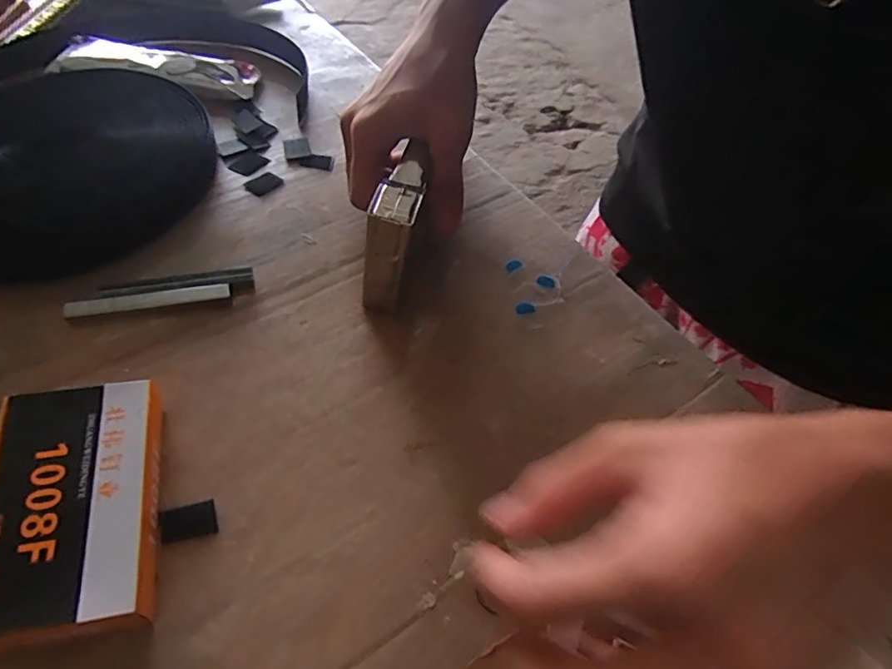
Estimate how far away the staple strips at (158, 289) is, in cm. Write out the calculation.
Edge pixels: (63, 305), (254, 281)
Actual span ≈ 11.4 cm
Span in pixels = √((254 - 63)² + (305 - 281)²) = 193 px
Focal length ≈ 540 px
Depth = focal length × actual span / span in pixels = 540 × 11.4 / 193 = 31.9 cm
